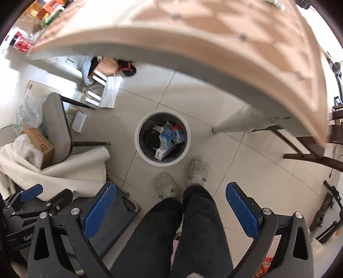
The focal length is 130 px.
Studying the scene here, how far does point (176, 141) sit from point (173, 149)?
5.6cm

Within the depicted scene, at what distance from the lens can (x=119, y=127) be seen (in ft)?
2.925

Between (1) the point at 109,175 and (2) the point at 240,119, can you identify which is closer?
(2) the point at 240,119

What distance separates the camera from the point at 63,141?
47.2cm

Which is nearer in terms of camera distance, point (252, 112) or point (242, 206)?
point (242, 206)

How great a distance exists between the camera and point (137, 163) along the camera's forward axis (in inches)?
34.28

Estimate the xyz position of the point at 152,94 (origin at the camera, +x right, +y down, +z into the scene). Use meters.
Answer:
(-0.126, -0.348, 0.859)

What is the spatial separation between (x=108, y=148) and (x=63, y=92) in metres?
0.614

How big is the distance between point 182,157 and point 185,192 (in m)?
0.231

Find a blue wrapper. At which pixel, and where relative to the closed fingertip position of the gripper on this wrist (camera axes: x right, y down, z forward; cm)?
(166,138), offset (-2.0, -6.9, 48.5)

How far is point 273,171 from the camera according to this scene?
73.5 cm

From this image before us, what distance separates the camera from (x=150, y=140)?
662mm

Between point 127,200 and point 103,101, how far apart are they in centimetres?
74.8

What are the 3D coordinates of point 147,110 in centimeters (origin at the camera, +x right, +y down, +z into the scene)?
(-15.8, -23.3, 86.3)

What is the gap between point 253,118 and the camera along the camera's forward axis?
10.39 inches

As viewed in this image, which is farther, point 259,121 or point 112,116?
point 112,116

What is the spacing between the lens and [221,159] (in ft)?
2.604

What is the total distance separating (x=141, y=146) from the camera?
2.009 feet
